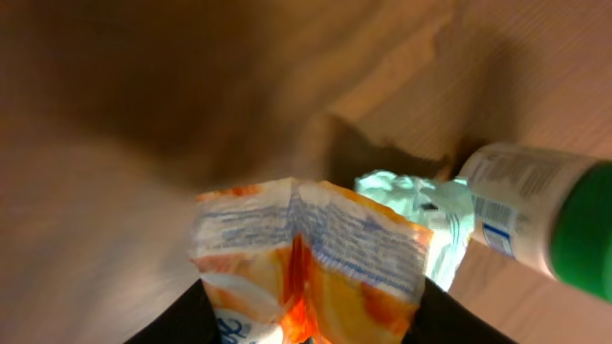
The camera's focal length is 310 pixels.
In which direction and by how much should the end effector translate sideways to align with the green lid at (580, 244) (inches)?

4.8 to the right

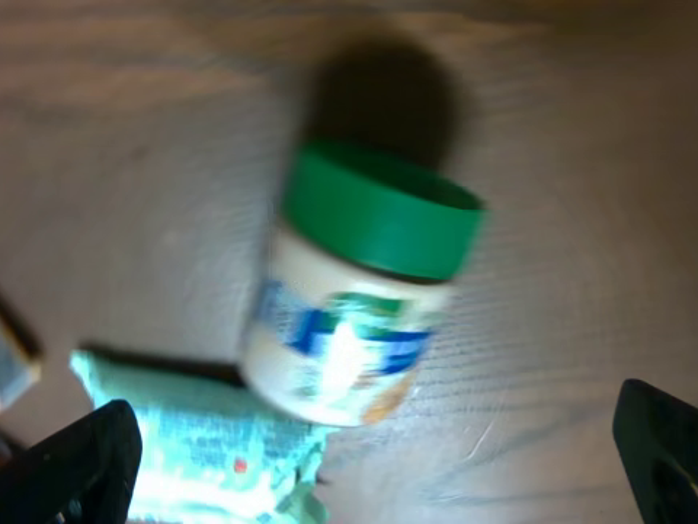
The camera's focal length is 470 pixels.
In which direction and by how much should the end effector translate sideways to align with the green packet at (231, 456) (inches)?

2.3 to the left

